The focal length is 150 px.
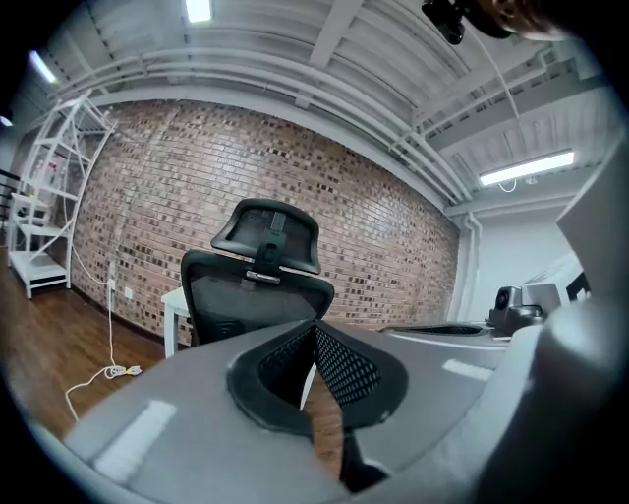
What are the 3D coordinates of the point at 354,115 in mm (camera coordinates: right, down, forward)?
(403, -1351, 1156)

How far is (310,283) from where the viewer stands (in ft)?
1.529

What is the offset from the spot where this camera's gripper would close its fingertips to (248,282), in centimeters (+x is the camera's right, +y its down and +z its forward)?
(-20.5, 4.2, 30.5)

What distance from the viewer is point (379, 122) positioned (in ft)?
3.660

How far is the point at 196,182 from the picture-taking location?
0.962m

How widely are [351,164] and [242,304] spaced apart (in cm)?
160.9

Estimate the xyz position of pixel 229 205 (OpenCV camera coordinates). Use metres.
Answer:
(-0.677, -0.358, 1.063)

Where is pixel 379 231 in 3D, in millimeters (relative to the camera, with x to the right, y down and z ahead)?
(719, -199, 1537)

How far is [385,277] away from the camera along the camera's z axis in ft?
5.131

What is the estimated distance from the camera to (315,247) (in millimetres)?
500

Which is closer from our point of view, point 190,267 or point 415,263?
point 190,267

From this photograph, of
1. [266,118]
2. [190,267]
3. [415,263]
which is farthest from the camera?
[415,263]

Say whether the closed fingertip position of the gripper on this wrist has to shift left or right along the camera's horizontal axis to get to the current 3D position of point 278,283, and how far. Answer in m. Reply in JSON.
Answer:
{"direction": "left", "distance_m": 0.117}

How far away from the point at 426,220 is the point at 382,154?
1.132 metres

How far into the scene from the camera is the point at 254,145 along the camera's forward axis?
1.112 metres

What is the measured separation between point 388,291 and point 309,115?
2.170 meters

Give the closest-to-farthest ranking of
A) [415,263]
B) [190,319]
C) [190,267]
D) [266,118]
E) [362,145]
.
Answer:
[190,267] → [190,319] → [266,118] → [362,145] → [415,263]

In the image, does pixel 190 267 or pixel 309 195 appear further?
pixel 309 195

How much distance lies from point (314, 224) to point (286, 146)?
118.6 centimetres

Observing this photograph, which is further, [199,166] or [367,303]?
[367,303]

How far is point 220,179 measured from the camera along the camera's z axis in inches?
40.58

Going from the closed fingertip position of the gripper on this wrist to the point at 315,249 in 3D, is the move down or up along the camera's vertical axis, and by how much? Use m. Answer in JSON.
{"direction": "up", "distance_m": 0.055}

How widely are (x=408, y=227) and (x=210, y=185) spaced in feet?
7.159

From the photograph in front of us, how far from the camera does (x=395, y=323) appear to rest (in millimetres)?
1635

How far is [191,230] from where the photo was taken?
37.89 inches

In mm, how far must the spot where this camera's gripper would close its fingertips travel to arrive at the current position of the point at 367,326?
1685

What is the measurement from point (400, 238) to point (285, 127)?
1.771 meters
